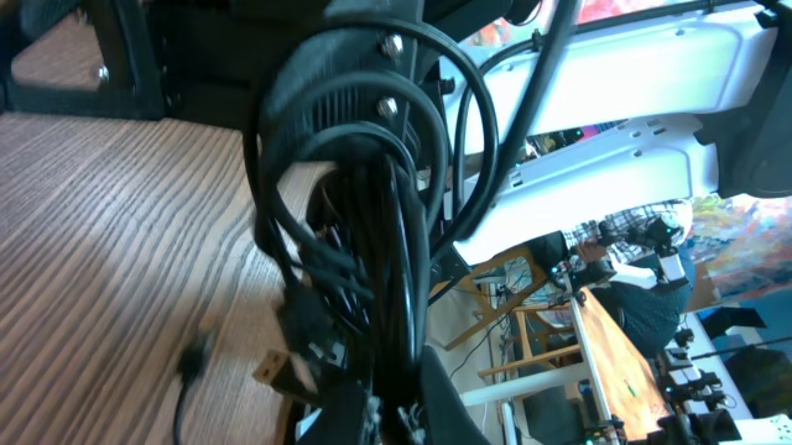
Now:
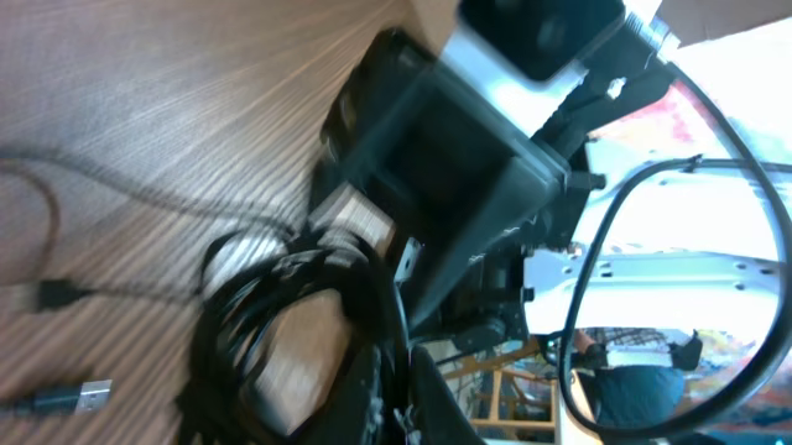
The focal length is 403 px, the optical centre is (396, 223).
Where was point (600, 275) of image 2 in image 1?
[512, 185]
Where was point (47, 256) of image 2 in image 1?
out of view
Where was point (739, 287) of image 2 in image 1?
[637, 154]
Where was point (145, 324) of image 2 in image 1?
[49, 379]
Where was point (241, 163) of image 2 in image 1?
[124, 193]
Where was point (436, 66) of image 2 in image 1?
moved
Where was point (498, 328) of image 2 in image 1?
[435, 272]
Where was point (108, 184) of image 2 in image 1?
out of view
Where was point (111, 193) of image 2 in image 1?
out of view
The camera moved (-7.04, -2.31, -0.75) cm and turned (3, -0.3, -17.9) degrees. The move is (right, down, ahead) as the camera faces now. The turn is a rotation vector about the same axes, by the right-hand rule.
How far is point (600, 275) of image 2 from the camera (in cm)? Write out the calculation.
In image 1: (512, 185)
Lens distortion: small
Corrected for the turn = (512, 185) rotated by (-3, 0.3, 17.9) degrees = (517, 244)
Disparity in x = 517 - 600 = -83 px
Pixels from centre = 517 - 396 = 121 px
Depth = (focal length * move right - pixels from centre * move ahead) / disparity = (403 * (-7.04) - 121 * (-0.75)) / (-83) = (-2837.12 - (-90.75)) / (-83) = -2746.37 / (-83) = 33.1 cm
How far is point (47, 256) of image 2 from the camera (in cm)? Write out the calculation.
In image 1: out of view, so can't triangulate
Depth by eye: about 19.7 cm
